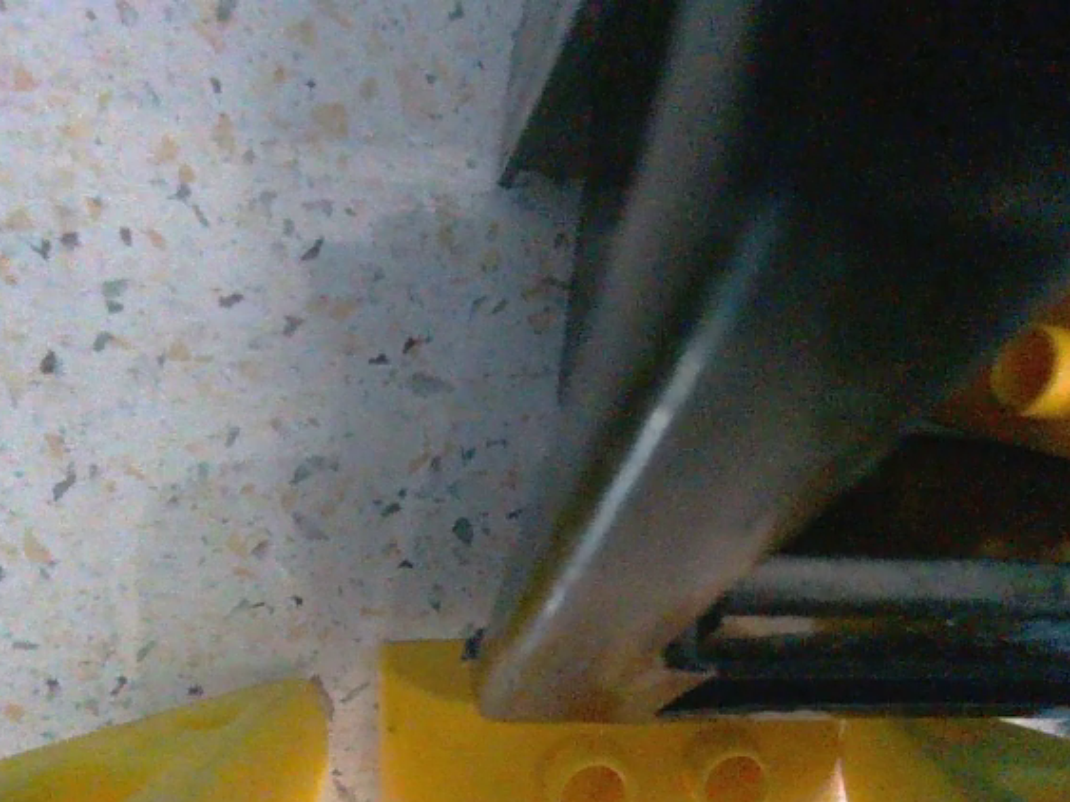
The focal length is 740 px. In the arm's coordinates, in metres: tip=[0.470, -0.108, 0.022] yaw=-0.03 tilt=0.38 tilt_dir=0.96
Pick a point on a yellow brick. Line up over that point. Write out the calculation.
Yellow brick: at (611, 789)
Going straight down, the gripper lands at: (581, 726)
Offset right in the picture ~ 0.002 m
Offset up in the picture ~ -0.003 m
Picture right, in the arm's axes = (cos(yaw), sin(yaw)) = (cos(-0.03), sin(-0.03)) = (1.000, -0.030)
Picture up, in the arm's axes = (-sin(yaw), cos(yaw)) = (0.030, 1.000)
Move = offset right * picture right + offset up * picture up = 0.002 * (1.000, -0.030) + (-0.003) * (0.030, 1.000) = (0.002, -0.003) m
New position = tip + move = (0.470, -0.108) + (0.002, -0.003) = (0.472, -0.111) m
Distance to move = sqrt(0.002**2 + (-0.003)**2) = 0.004 m
Already lined up (within 0.02 m)? 0.004 < 0.02, so yes
